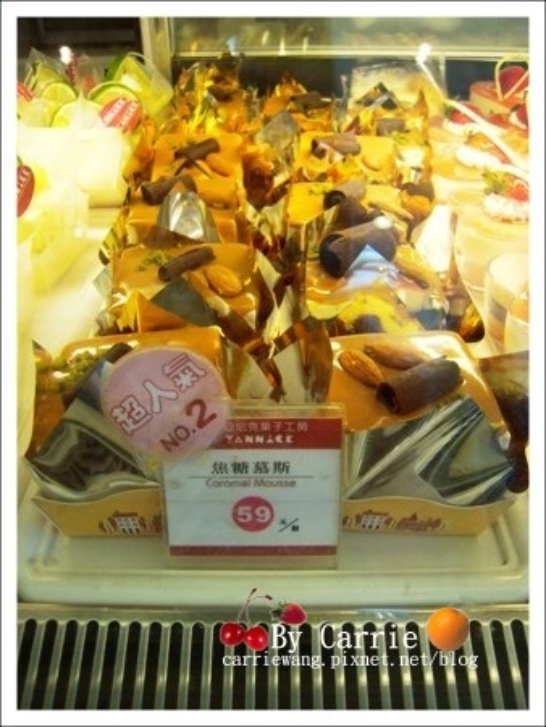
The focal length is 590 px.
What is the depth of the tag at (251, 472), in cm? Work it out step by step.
Edges: (161, 481), (341, 481)
Real size ≈ 8.0 cm
Size in pixels = 341 - 161 = 180 px
Depth = focal length * real size / size in pixels = 590 * 8.0 / 180 = 26.2 cm
